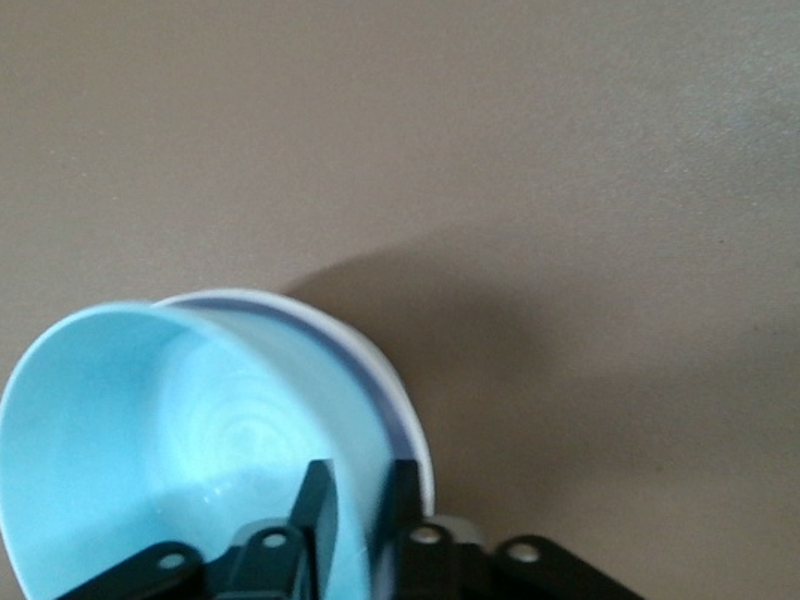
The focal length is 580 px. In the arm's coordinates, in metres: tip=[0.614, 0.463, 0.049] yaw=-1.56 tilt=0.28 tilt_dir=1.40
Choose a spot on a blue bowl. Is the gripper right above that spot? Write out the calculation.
Blue bowl: pixel (165, 421)
Spot straight below the gripper: (406, 439)
Error right in the picture ~ -0.081 m
Error up in the picture ~ 0.010 m
Picture right, in the arm's axes = (cos(yaw), sin(yaw)) = (cos(-1.56), sin(-1.56)) = (0.011, -1.000)
Picture up, in the arm's axes = (-sin(yaw), cos(yaw)) = (1.000, 0.011)
Move = error right * picture right + error up * picture up = -0.081 * (0.011, -1.000) + 0.010 * (1.000, 0.011) = (0.009, 0.081) m
Goal = tip + move = (0.614, 0.463) + (0.009, 0.081) = (0.623, 0.544) m
Distance to move = sqrt(0.009**2 + 0.081**2) = 0.081 m
Lined up (within 0.02 m)? 0.081 >= 0.02, so no
